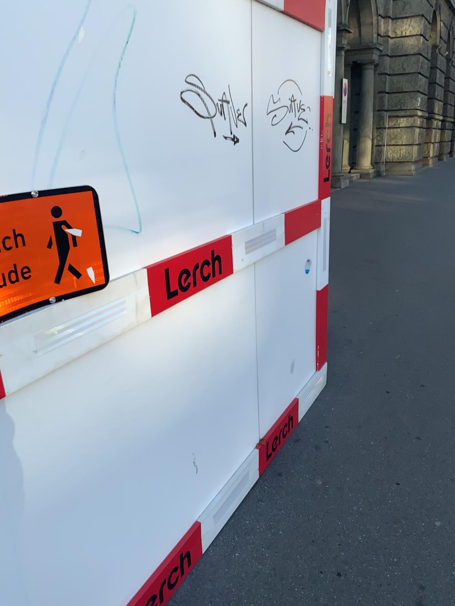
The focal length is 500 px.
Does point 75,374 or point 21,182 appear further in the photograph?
point 75,374

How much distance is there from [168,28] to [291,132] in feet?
3.02

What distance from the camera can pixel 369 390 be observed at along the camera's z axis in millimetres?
2949

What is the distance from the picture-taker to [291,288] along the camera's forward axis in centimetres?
244

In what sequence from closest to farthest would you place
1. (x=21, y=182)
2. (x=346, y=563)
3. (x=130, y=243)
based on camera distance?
(x=21, y=182) → (x=130, y=243) → (x=346, y=563)

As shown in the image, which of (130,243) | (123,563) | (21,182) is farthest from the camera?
(123,563)

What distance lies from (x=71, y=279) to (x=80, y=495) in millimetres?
572

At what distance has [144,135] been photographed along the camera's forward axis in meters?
1.36

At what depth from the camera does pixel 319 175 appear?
2586mm

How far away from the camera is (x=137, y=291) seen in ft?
4.59

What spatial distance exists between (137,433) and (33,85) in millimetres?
965

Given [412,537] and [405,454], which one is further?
[405,454]

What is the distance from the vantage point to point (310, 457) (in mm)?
2383

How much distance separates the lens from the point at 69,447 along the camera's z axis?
1.25 m

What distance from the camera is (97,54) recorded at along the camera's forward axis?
116 cm

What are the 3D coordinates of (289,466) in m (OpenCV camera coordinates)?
(0.29, 0.78, 2.32)

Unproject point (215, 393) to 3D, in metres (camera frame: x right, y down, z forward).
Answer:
(-0.04, 0.37, 1.91)

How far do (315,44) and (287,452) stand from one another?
193 cm

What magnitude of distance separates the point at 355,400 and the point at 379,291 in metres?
1.99

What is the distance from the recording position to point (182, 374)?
168cm

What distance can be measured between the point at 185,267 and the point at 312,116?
4.15 feet

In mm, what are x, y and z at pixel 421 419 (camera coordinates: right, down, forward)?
(1019, 641, 2635)
